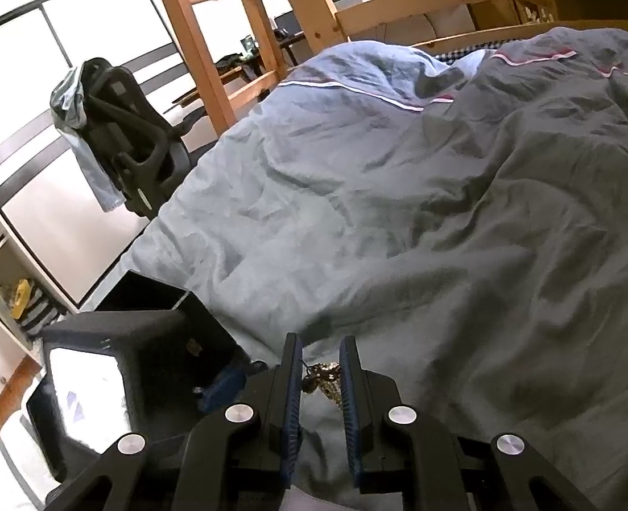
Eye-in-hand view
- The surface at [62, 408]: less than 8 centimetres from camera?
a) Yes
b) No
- b
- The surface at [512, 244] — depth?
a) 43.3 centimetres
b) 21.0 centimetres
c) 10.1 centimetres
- b
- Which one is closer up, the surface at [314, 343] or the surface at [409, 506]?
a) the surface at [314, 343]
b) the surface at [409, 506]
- b
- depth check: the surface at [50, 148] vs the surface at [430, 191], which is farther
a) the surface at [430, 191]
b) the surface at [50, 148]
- b
